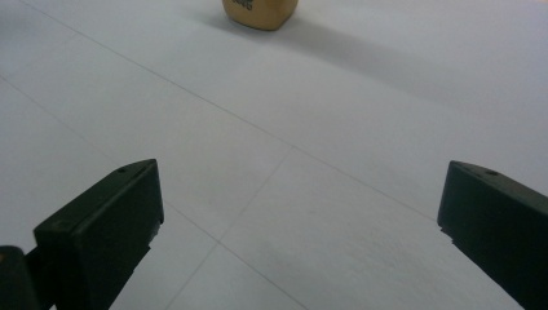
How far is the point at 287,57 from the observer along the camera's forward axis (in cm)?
28.4

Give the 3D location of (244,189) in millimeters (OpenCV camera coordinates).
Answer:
(-21, 26, 211)

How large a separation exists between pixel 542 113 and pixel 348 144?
16.1 cm

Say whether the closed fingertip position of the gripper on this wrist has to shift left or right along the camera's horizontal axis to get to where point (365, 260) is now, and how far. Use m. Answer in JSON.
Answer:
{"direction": "right", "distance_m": 0.050}

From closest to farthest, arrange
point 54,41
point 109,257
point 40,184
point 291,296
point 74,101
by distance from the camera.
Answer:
point 109,257
point 291,296
point 40,184
point 74,101
point 54,41

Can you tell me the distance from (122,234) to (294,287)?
132mm

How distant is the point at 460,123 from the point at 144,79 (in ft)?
0.96

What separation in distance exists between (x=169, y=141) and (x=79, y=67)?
0.16 metres

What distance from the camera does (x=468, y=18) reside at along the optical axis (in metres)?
0.30

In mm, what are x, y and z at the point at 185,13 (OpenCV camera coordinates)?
(-107, -171, 339)

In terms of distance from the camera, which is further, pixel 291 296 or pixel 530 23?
pixel 530 23

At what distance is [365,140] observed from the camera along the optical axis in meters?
0.23

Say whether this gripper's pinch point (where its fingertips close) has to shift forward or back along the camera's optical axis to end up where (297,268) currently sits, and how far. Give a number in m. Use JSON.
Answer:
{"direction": "forward", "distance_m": 0.067}

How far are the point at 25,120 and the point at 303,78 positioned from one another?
266 millimetres

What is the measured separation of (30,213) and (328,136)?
0.784 feet

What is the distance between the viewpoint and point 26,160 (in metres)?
0.24

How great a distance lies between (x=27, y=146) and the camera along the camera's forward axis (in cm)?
24.7

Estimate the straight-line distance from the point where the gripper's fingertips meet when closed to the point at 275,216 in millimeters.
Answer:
94

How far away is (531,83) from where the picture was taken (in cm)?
24.5

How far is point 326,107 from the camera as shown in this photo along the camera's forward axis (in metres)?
0.25

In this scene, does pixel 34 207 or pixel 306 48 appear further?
pixel 306 48

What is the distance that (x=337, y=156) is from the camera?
22.0 centimetres

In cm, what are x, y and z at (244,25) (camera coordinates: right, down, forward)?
(-3.2, -14.4, 31.2)

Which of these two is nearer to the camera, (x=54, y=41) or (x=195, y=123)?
(x=195, y=123)

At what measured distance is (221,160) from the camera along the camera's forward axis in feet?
0.74

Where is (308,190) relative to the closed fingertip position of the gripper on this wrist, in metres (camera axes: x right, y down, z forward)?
(0.017, 0.020, 0.094)

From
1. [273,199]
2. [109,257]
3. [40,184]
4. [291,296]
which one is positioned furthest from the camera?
[40,184]
